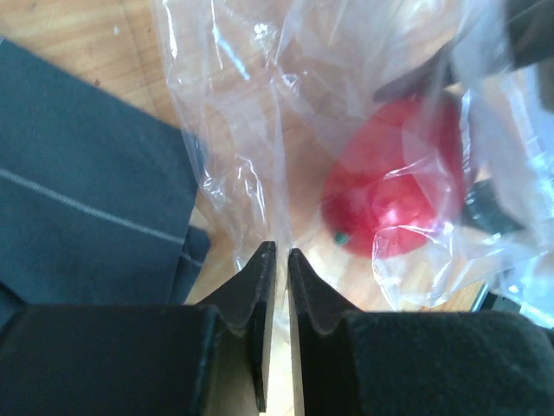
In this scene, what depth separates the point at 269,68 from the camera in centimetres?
16.2

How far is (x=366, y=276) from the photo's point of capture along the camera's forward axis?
219 millimetres

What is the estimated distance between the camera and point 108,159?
0.113 m

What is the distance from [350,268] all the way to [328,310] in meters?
0.129

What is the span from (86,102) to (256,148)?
0.234 ft

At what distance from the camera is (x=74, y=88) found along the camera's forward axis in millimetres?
106

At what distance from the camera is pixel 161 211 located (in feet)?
0.413

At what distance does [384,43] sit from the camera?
0.207m

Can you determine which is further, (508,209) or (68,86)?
(508,209)

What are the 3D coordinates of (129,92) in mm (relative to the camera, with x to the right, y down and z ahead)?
(-56, -43, 123)

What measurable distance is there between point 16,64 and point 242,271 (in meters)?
0.089

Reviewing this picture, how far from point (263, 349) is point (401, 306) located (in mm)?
201

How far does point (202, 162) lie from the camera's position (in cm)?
14.1

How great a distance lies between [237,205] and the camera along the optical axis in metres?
0.153

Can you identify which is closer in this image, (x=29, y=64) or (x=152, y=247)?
(x=29, y=64)

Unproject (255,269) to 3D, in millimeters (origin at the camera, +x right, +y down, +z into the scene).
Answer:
(-9, 19, 111)

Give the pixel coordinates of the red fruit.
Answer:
(396, 191)
